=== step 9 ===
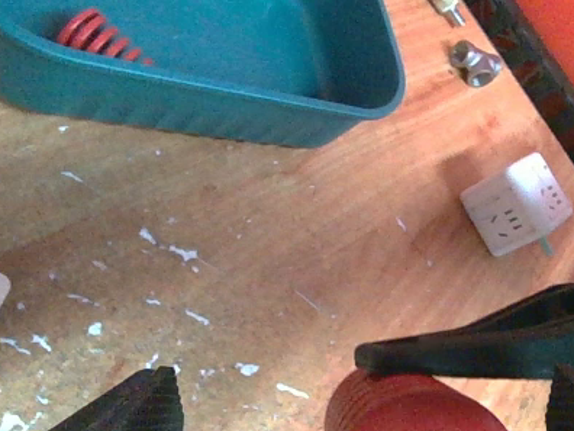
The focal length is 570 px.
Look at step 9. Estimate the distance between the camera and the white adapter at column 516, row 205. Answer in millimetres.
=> around 417 millimeters
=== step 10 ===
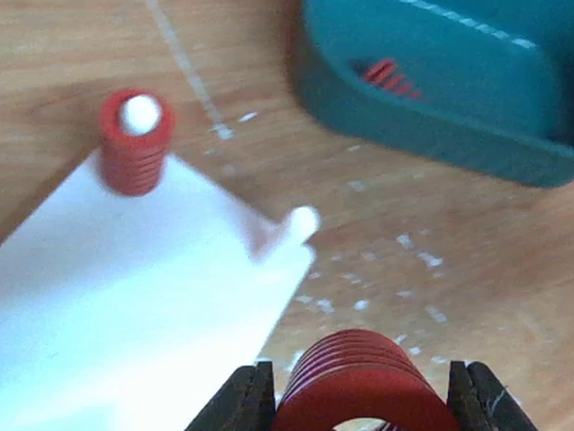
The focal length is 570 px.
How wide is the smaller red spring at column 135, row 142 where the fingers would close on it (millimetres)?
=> around 28 millimeters
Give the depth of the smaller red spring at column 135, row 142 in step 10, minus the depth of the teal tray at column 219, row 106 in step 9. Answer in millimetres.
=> -48 millimeters
